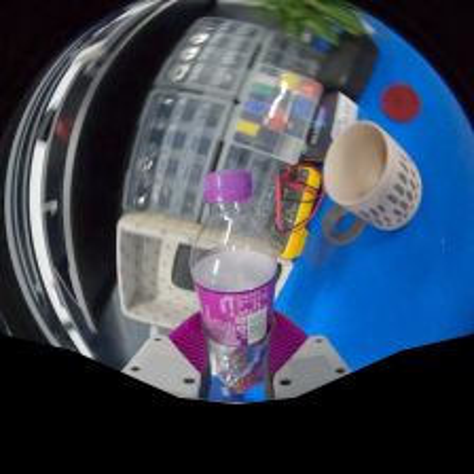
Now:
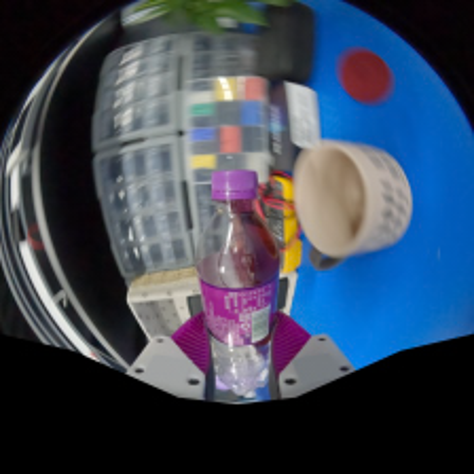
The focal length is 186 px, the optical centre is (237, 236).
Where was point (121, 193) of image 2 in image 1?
[160, 128]
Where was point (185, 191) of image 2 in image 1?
[218, 150]
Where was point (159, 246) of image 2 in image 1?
[171, 191]
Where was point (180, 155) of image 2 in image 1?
[228, 118]
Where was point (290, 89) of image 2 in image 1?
[341, 98]
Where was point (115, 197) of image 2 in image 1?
[153, 130]
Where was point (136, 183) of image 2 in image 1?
[178, 125]
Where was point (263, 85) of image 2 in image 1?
[318, 90]
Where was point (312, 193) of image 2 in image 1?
[339, 164]
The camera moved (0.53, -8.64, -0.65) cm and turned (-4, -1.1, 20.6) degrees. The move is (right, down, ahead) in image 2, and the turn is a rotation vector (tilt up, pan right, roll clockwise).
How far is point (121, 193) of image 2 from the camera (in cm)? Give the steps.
In image 1: (160, 128)
Lens distortion: too large to triangulate
Estimated depth ≈ 29.7 cm
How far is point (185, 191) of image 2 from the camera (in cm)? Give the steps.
In image 1: (218, 150)
Lens distortion: too large to triangulate
Estimated depth ≈ 33.5 cm
